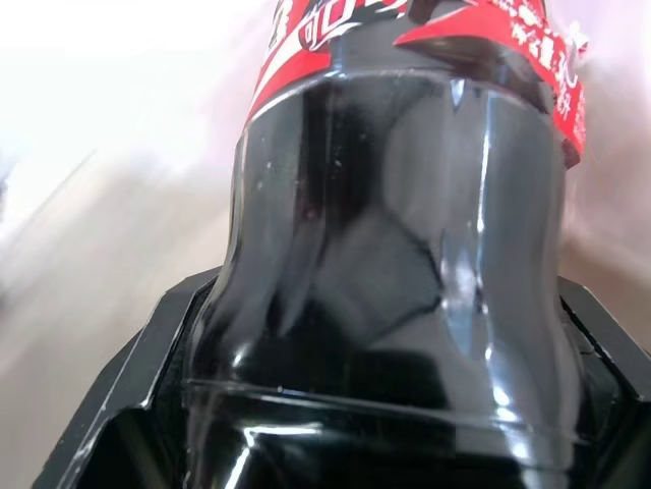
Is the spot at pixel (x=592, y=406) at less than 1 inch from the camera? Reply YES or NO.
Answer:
NO
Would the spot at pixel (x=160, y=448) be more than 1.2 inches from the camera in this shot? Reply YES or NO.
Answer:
YES
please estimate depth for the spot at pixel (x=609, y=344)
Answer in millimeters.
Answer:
approximately 64 millimeters
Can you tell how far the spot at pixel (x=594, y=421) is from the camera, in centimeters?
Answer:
approximately 6.1 centimeters
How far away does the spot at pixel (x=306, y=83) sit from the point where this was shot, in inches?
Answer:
approximately 2.5 inches
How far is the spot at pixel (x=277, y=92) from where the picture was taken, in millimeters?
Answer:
approximately 68 millimeters
